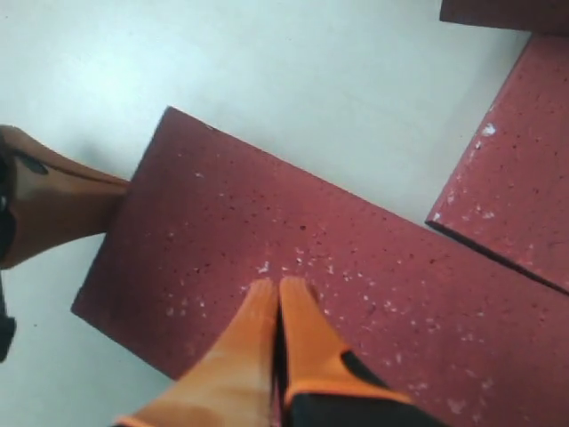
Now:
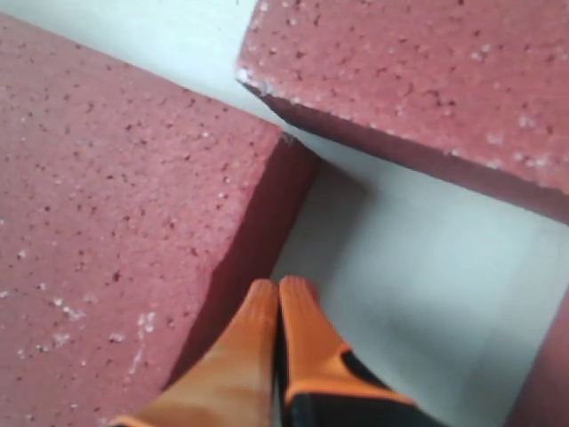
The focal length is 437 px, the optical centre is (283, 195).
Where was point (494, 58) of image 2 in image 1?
out of view
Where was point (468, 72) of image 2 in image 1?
out of view
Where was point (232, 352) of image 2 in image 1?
on the gripper
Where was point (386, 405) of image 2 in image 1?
on the gripper
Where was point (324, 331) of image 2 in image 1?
on the gripper
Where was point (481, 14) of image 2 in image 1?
out of view
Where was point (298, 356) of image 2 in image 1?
on the gripper
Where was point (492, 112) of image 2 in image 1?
out of view
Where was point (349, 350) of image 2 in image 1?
on the gripper
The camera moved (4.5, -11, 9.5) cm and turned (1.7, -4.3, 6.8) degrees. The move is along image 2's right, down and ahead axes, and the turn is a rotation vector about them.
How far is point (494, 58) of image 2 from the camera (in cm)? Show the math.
In image 1: out of view, so can't triangulate
Depth by eye ≈ 9.8 cm
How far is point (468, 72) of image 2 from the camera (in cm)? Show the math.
In image 1: out of view, so can't triangulate
Depth by eye ≈ 9.9 cm
